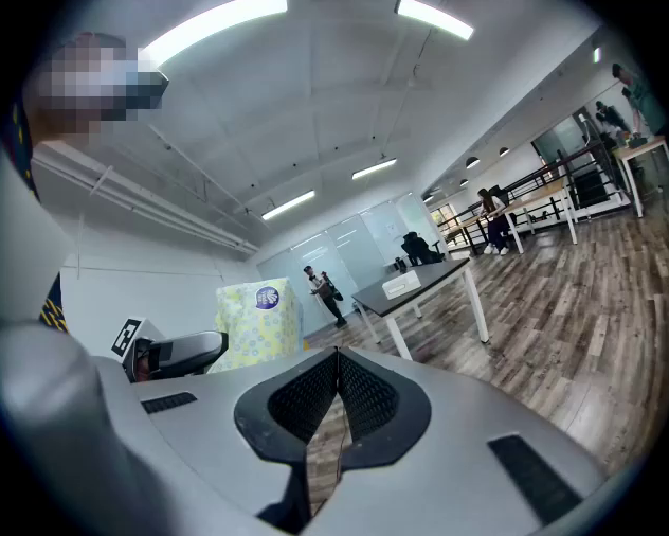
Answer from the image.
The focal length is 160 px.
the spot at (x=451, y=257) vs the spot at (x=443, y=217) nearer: The spot at (x=451, y=257).
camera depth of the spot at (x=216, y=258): 292 cm.
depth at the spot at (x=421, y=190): 428 cm.
